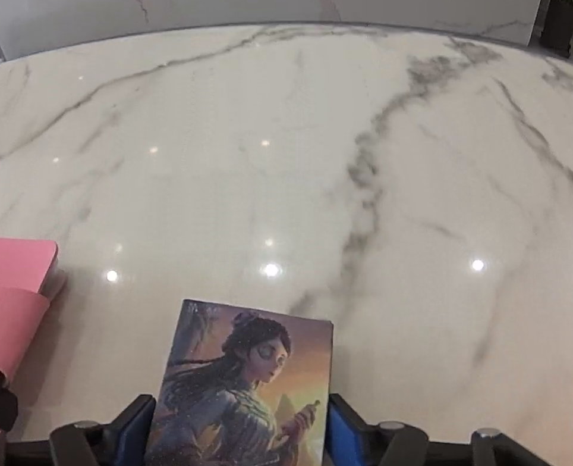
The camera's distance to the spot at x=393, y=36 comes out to 14.5 inches.
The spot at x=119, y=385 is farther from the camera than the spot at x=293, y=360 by 1.6 inches.
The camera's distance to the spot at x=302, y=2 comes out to 48.7 inches.
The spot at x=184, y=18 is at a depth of 49.3 inches.
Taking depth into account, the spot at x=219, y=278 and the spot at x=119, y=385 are 2.5 inches apart.
